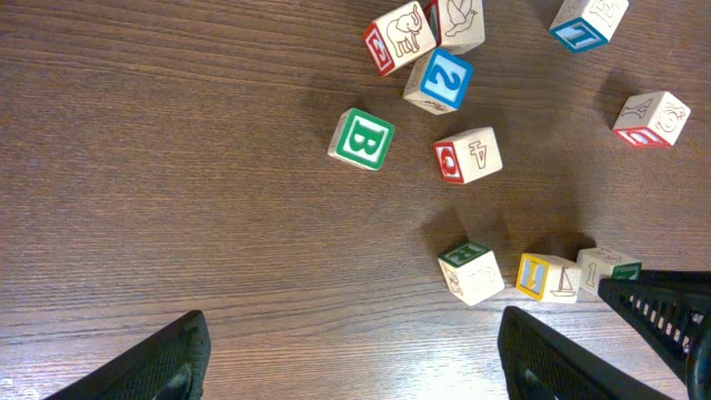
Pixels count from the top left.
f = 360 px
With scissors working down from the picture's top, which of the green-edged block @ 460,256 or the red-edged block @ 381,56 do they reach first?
the red-edged block
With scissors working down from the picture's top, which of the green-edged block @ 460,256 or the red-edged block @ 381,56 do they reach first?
the red-edged block
